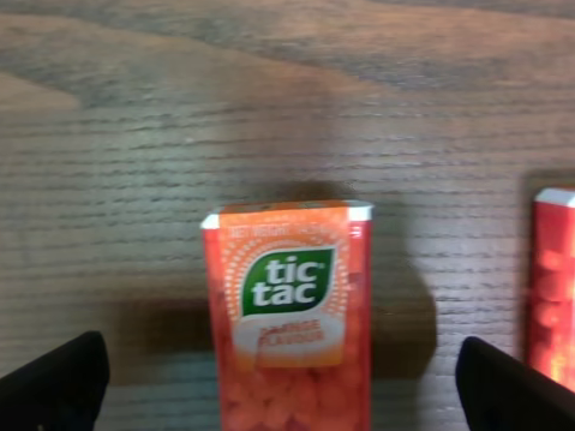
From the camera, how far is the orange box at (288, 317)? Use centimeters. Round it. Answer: approx. 9 cm
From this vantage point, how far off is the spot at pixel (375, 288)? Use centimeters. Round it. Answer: approx. 10 cm
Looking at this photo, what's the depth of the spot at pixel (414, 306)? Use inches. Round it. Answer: approx. 4 in
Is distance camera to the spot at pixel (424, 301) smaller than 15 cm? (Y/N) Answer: Y
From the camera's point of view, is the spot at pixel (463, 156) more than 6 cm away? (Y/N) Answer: Y
